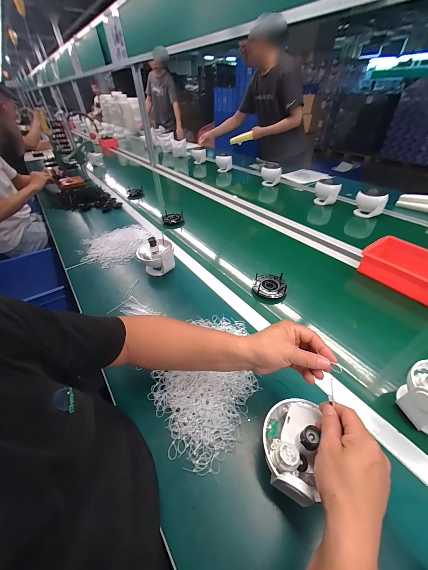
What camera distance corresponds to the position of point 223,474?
1.135ft

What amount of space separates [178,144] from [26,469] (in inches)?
90.01

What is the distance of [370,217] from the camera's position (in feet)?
3.28

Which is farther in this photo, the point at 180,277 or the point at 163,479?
the point at 180,277

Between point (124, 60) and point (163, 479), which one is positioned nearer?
point (163, 479)

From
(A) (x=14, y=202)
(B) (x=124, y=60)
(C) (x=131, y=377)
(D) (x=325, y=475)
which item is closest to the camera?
(D) (x=325, y=475)

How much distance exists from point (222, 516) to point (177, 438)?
12.0 cm

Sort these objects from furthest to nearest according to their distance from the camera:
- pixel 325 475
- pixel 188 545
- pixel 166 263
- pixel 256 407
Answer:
pixel 166 263, pixel 256 407, pixel 188 545, pixel 325 475

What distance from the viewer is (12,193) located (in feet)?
3.67

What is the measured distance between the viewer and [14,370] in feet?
0.68

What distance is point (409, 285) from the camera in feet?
1.99

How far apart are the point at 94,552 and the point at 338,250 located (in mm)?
925

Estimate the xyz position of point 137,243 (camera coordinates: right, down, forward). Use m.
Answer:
(-0.298, -0.162, 0.844)

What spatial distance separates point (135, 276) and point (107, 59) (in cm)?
136.7

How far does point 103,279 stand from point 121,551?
652 mm

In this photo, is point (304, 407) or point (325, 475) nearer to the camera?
point (325, 475)

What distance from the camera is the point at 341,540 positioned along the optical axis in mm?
199

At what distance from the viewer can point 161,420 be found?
40.1 cm

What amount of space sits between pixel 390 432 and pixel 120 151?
2.70m

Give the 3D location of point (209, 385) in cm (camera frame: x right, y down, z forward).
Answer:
(-0.9, 19.6, 42.5)

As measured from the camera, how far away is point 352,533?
198 millimetres

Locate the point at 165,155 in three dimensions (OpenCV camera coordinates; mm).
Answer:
(-488, -1295, 2164)

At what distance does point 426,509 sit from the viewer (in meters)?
0.31
